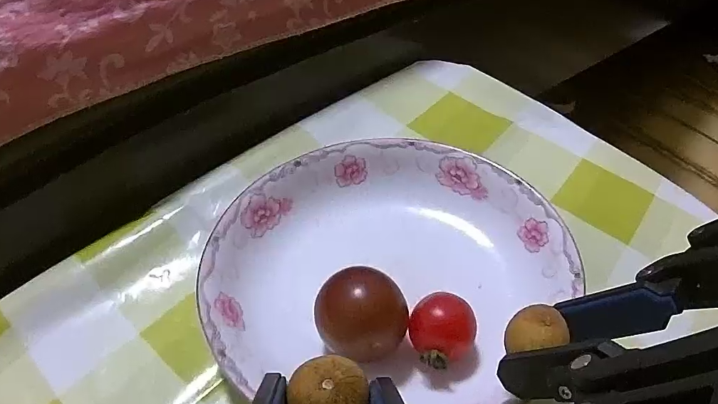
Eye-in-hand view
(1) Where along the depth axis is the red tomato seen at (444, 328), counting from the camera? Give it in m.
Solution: ~0.222 metres.
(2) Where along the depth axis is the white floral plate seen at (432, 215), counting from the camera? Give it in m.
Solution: ~0.293 metres.
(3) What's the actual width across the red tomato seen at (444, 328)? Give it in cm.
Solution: ~3.0 centimetres.
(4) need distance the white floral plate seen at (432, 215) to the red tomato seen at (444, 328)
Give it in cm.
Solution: ~8.9 centimetres.
